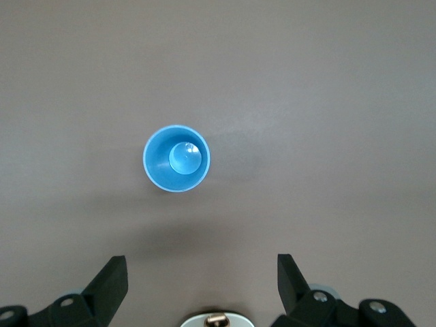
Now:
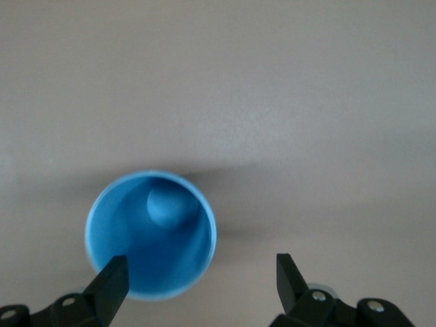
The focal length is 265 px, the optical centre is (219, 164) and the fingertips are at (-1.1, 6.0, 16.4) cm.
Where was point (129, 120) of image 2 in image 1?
[156, 106]
